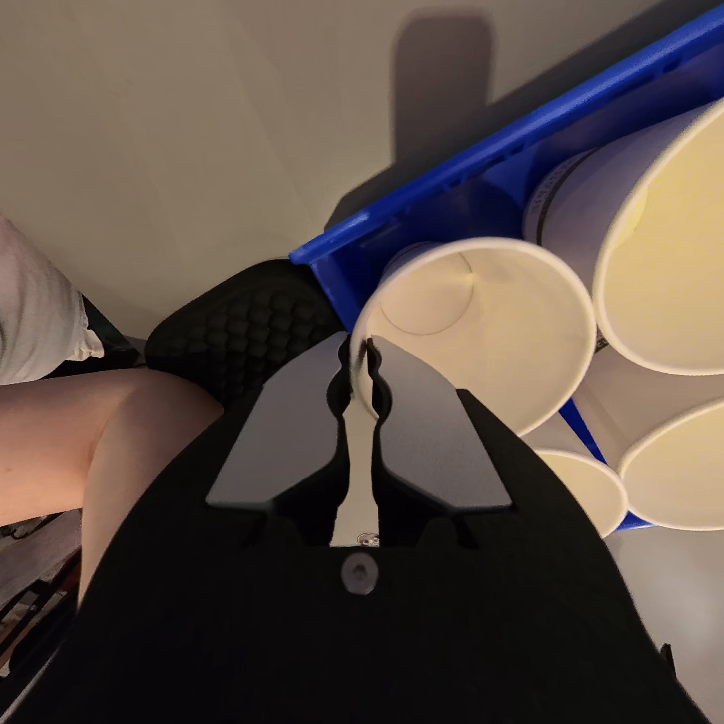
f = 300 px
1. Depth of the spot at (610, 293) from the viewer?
The distance between the lens and the spot at (610, 293) is 11.5 cm.
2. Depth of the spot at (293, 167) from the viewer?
The distance between the lens and the spot at (293, 167) is 18.9 cm.
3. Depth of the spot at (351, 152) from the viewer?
The distance between the lens and the spot at (351, 152) is 18.1 cm.
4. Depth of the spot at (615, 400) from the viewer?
The distance between the lens and the spot at (615, 400) is 15.4 cm.
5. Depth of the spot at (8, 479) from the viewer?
The distance between the lens and the spot at (8, 479) is 18.8 cm.
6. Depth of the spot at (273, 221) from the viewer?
The distance between the lens and the spot at (273, 221) is 20.6 cm.
